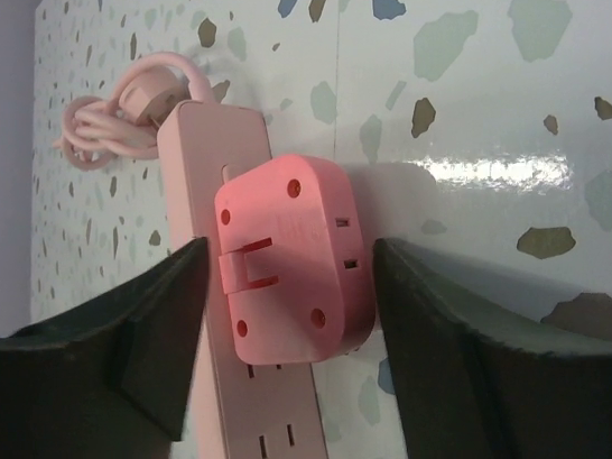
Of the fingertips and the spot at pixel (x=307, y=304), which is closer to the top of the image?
The fingertips.

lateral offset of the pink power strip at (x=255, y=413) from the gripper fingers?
1.3 cm to the left.

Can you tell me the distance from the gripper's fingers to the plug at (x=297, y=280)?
1.6 cm.

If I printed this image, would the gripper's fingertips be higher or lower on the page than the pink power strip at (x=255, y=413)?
Higher.

